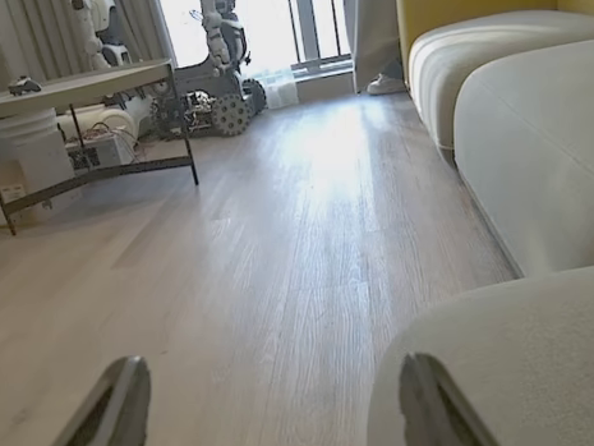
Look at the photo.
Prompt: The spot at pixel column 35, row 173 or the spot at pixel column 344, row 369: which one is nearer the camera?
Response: spot at pixel column 344, row 369

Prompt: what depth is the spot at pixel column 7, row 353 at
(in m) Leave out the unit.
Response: 1.34

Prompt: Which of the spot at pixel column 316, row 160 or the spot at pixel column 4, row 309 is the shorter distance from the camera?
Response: spot at pixel column 4, row 309

